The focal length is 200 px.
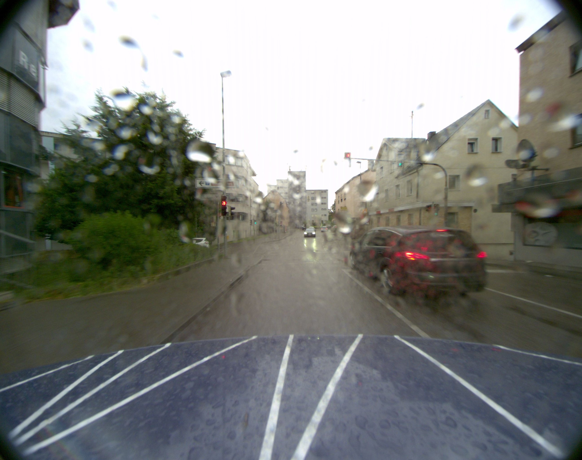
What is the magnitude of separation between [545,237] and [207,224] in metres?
29.4

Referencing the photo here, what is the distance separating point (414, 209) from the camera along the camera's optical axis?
54.2 ft

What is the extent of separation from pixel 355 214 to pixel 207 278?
97.1 feet

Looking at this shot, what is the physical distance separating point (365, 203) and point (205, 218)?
24.1m

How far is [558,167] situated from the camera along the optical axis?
7.91 meters

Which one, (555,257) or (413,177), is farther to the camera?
(413,177)

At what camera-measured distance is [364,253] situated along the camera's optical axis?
622cm

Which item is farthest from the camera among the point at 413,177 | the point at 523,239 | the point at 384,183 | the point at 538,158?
the point at 384,183

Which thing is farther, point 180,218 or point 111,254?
point 180,218

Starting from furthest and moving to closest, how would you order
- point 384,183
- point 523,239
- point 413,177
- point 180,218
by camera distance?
1. point 384,183
2. point 413,177
3. point 180,218
4. point 523,239

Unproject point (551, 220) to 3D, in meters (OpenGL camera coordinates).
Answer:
(10.32, 0.46, -8.12)

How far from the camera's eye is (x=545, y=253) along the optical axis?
831 centimetres

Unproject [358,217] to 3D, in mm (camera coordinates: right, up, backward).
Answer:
(10761, 2395, -33158)

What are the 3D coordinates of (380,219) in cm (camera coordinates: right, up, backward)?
(1057, 150, -2453)

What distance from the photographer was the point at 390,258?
4.65 metres

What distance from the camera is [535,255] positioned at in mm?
8638

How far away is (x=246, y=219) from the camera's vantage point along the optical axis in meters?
35.2

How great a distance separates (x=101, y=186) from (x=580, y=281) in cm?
1951

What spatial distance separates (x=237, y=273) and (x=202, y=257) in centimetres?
345

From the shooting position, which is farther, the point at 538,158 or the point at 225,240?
the point at 225,240

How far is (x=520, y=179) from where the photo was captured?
9.20 meters

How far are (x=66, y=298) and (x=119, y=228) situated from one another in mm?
1957

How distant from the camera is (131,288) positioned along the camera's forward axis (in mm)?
5283
